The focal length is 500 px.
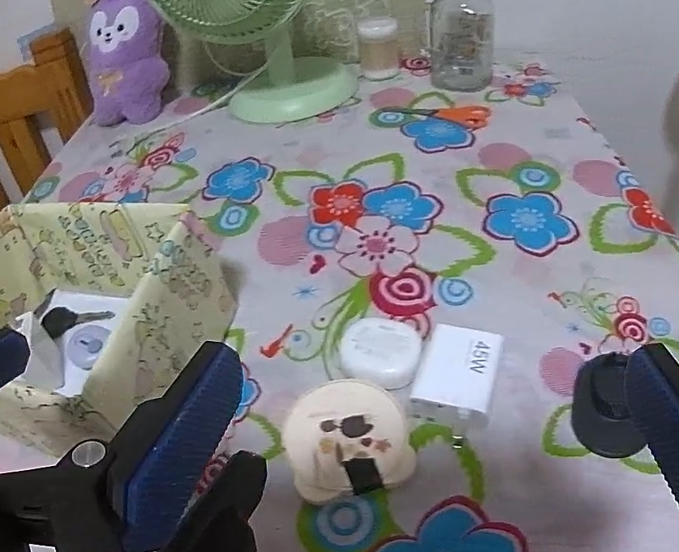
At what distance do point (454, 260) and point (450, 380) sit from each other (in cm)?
12.7

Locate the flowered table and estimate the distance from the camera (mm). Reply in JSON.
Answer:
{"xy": [599, 158], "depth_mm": 442}

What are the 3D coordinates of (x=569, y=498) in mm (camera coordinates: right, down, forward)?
(117, 125, 231)

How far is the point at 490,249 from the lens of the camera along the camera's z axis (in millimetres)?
377

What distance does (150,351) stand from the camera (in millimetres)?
260

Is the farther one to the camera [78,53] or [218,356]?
[78,53]

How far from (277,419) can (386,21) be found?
525 mm

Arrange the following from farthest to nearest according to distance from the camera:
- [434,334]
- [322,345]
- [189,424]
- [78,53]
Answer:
1. [78,53]
2. [322,345]
3. [434,334]
4. [189,424]

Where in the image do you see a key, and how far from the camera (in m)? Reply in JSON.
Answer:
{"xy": [61, 322], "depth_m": 0.370}

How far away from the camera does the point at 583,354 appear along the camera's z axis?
295mm

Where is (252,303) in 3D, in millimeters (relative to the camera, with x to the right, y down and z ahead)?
(-66, 21, 376)

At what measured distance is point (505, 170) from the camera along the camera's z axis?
44.8 centimetres

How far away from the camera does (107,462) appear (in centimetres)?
7.7

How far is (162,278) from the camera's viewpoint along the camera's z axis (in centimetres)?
27.3

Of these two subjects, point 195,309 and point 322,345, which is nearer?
point 195,309

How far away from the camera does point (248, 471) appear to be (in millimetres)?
120

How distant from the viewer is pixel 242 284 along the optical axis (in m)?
0.391

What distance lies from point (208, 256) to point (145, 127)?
0.406 meters

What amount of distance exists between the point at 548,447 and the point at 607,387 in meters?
0.050
